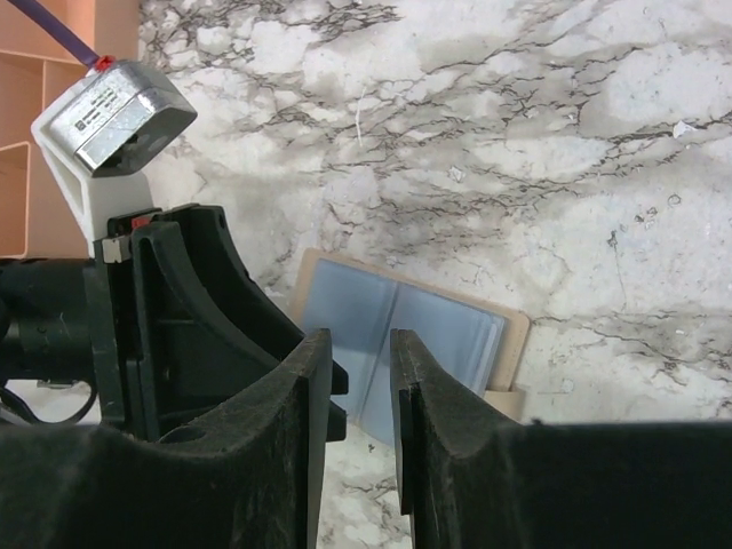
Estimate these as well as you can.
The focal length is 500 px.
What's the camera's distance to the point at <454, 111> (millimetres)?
approximately 310 millimetres
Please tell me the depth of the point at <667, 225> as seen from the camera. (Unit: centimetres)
approximately 25.3 centimetres
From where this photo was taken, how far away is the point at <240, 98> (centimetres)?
approximately 38.9 centimetres
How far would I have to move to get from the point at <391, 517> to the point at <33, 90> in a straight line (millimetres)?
approximately 430 millimetres
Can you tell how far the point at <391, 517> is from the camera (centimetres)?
approximately 31.5 centimetres
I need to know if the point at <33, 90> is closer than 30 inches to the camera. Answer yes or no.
yes
